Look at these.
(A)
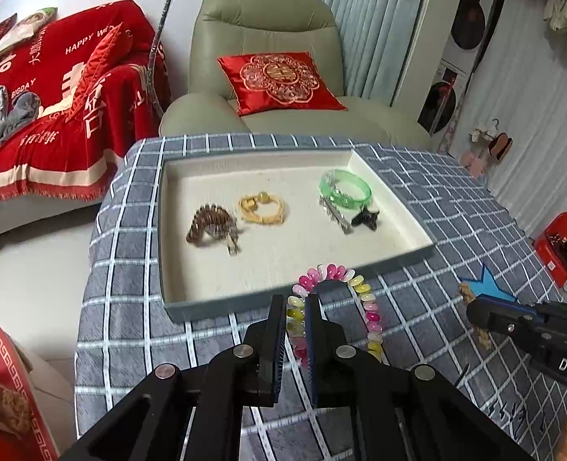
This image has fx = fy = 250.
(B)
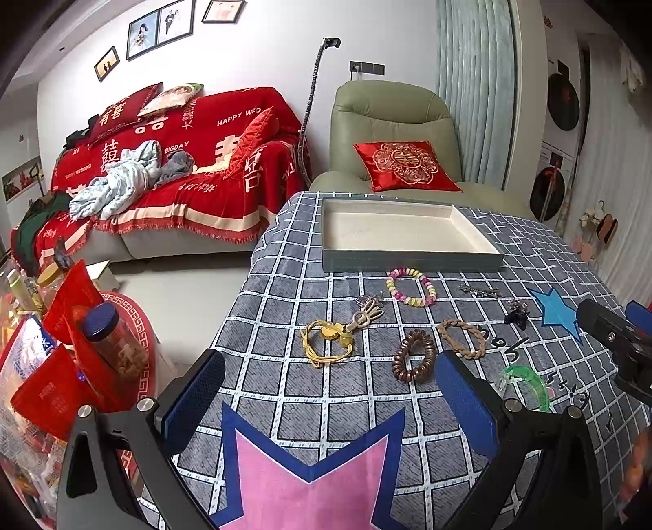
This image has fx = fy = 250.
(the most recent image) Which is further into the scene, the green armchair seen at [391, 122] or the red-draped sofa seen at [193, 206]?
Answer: The green armchair
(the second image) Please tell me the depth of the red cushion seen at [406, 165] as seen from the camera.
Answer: Roughly 0.988 meters
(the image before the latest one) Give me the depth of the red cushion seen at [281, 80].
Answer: Roughly 0.815 meters
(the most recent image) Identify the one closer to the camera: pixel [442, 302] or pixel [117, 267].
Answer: Pixel [442, 302]
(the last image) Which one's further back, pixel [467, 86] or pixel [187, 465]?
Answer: Pixel [467, 86]
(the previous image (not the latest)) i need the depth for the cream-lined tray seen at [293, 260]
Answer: Roughly 0.250 meters
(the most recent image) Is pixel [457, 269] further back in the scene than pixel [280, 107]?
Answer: No
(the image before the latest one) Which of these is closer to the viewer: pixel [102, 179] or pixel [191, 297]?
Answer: Pixel [191, 297]
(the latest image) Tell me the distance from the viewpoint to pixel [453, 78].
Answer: Roughly 1.115 meters
